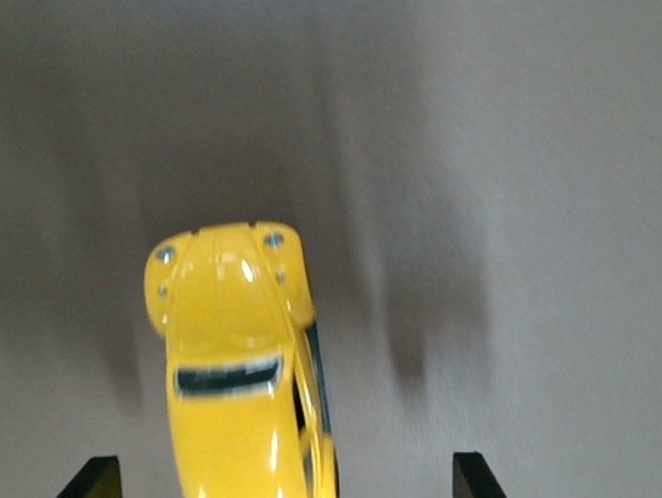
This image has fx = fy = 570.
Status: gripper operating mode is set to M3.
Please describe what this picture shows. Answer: The picture shows a glossy yellow toy car seen from above on a plain grey surface, with two dark gripper tips visible at the lower edge.
What depth does the camera see the yellow beetle car at pixel x=244, y=384 at? Roughly is fine. Spell it out. Answer: Fourteen centimetres
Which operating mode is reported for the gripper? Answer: Mode M3
How far apart, point to point, are the point at x=216, y=88 and the point at x=148, y=3? Roughly is fine. Spell it out. Answer: Three centimetres
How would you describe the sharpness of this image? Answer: The image is somewhat soft and slightly blurred.
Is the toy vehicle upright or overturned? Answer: Upright
